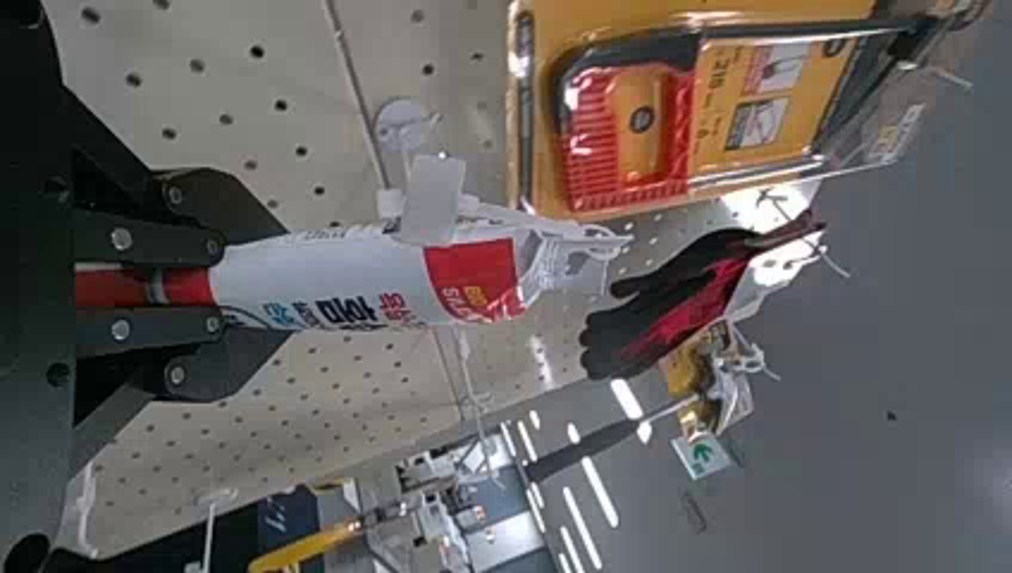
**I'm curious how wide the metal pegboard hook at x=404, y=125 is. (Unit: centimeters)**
3.2 centimeters

